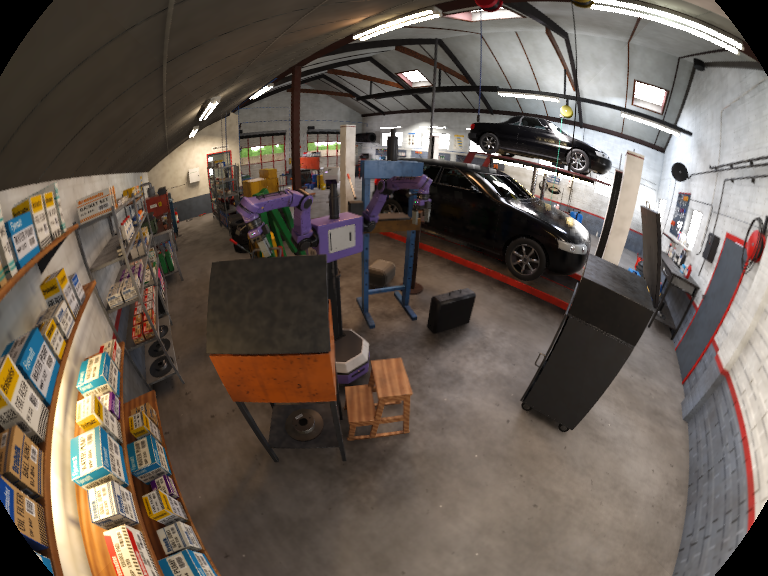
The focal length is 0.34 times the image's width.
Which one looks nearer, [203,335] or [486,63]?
[203,335]

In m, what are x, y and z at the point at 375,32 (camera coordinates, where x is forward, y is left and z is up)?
(2.383, 0.115, 3.457)

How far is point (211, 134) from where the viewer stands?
631.2cm

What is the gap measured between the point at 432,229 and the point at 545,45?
5966 mm

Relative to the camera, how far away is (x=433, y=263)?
4.182 m

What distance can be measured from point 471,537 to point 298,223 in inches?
80.10

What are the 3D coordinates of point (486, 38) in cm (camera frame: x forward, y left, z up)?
(436.6, -270.7, 658.9)

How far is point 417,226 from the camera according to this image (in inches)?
99.63

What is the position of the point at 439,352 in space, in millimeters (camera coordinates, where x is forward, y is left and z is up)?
(2421, -527, -612)

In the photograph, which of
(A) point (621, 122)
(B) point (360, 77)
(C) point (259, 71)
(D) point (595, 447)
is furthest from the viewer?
(B) point (360, 77)

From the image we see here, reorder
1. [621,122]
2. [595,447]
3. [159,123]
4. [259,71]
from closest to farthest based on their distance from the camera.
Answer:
[595,447], [159,123], [259,71], [621,122]

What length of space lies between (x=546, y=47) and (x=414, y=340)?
7.585 meters

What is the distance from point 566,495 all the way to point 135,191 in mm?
4812

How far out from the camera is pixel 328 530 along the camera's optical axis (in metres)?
1.031

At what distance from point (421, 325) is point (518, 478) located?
180.3 centimetres

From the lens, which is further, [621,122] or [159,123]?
[621,122]

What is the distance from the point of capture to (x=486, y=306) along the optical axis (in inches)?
123.41

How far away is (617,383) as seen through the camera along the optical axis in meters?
1.880

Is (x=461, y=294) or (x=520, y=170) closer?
(x=461, y=294)

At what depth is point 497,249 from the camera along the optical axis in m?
3.543

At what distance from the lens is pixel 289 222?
2442 mm

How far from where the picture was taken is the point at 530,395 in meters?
1.666

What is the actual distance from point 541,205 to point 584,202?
6.065m
